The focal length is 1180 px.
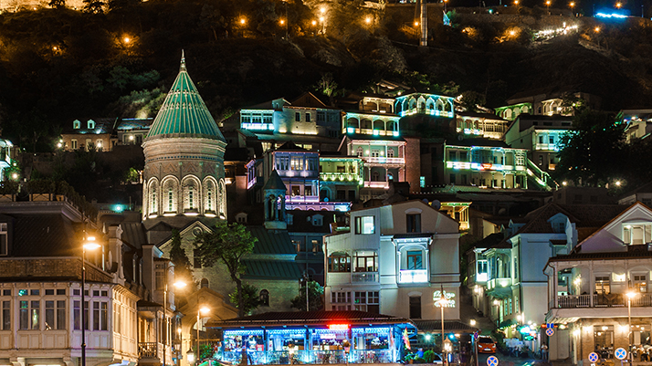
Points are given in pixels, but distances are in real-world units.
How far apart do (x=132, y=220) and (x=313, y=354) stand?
45.3 ft

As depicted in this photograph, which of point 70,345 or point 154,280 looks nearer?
point 70,345

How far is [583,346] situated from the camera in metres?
74.5

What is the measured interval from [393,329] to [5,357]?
32.2m

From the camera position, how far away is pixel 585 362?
73035mm

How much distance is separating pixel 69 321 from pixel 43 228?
3.85 metres

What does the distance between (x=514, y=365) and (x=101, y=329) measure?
37.4 metres

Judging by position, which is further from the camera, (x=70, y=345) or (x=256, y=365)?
(x=256, y=365)

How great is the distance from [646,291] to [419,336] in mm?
14244

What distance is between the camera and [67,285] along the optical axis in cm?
4435

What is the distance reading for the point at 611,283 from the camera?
75.4 meters

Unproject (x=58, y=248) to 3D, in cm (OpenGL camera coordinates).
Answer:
(-1029, -253, -4496)

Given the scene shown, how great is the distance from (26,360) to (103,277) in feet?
14.8

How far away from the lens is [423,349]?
74026mm

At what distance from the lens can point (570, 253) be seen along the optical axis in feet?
253

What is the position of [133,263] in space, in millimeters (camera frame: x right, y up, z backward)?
(-9401, -3930, -57328)

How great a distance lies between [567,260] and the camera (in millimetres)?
76151

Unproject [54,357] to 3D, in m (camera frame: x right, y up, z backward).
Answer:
(-10.36, -6.66, -44.40)

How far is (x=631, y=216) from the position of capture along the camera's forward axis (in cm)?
7610

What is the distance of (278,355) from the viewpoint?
7172 centimetres
